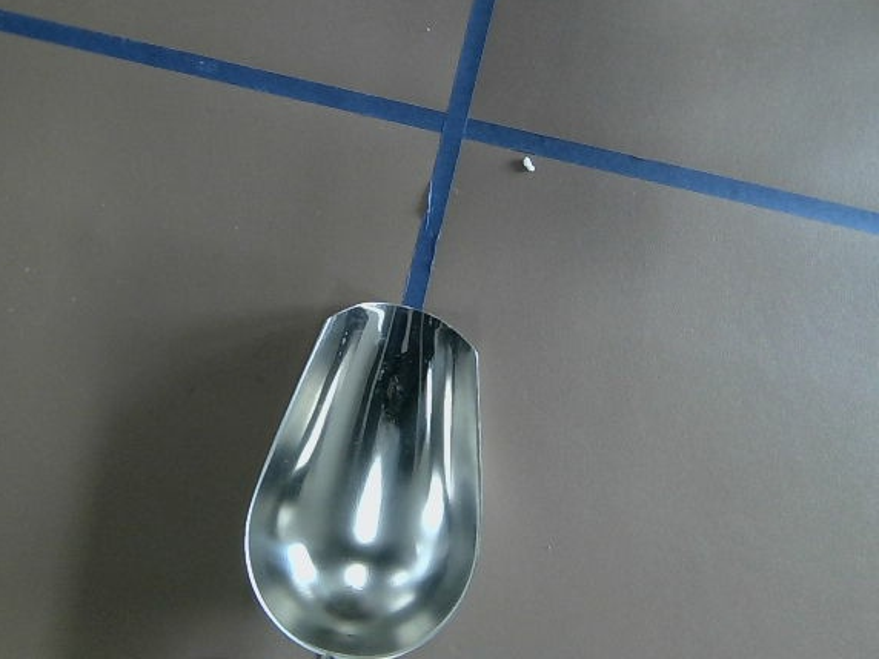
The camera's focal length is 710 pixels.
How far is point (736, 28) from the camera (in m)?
0.344
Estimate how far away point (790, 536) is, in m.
0.341
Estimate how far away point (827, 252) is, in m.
0.343
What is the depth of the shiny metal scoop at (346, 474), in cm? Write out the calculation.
True size ≈ 9.6 cm
Endpoints: (272, 450), (478, 518)
Size in pixels = √((478 − 272)² + (518 − 450)²) = 217 px
Distance from the camera = focal length × true size / size in pixels = 710 × 9.6 / 217 = 31.4 cm
